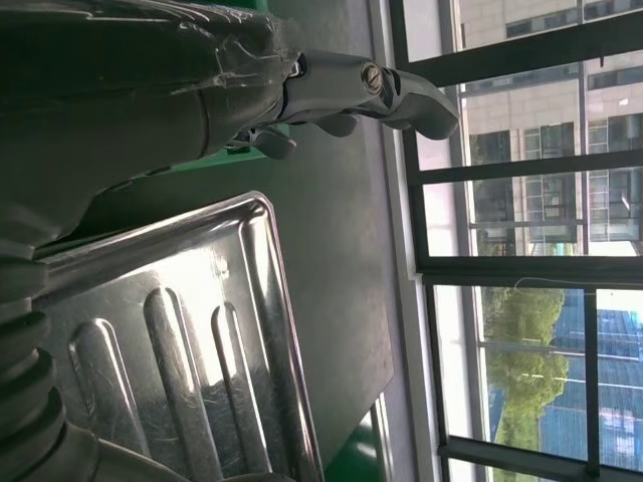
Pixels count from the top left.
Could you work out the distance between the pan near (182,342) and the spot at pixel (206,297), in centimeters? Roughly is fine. 3 cm
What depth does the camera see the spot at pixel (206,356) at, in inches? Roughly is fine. Depth: 11 in.
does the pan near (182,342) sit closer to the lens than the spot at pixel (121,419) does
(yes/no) no
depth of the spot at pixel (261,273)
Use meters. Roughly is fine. 0.33 m from the camera.
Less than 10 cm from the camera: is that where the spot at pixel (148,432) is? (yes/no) no
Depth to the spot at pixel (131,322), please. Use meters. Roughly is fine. The camera is 0.24 m from the spot at pixel (131,322).
